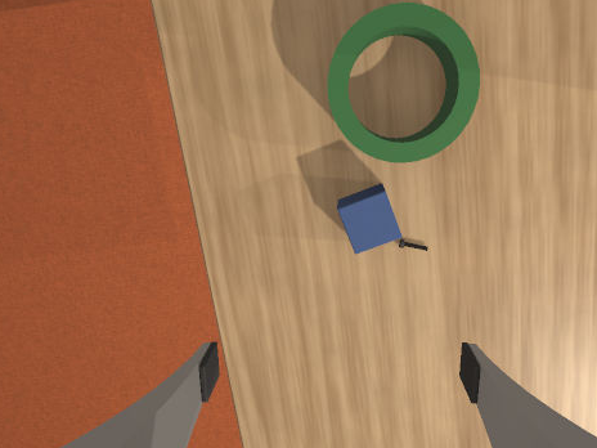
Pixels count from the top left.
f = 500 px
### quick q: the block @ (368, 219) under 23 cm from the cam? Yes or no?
no

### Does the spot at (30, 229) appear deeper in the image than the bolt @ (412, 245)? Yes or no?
yes

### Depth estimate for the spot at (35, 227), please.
Its depth is about 148 cm.

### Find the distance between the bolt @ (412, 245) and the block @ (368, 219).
Approximately 6 cm.

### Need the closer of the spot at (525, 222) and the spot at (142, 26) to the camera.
The spot at (525, 222), by the look of it.

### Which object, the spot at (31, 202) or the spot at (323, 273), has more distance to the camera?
The spot at (31, 202) lies farther out.

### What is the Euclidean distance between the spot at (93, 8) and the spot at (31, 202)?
~55 cm

